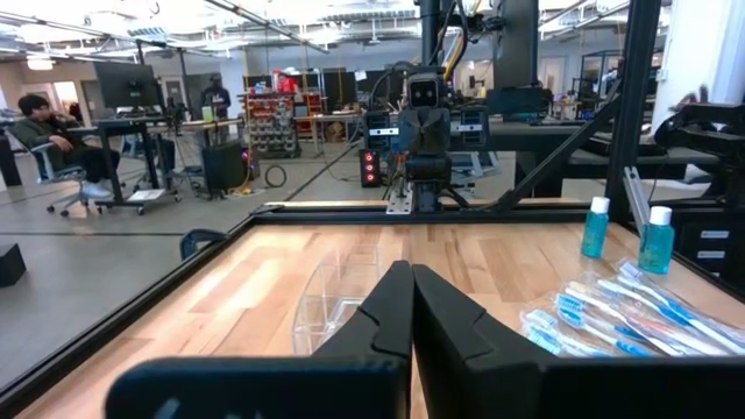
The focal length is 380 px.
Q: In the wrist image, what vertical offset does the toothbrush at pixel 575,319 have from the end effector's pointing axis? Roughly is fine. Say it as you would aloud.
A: down: fourteen centimetres
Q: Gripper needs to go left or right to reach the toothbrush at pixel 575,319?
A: right
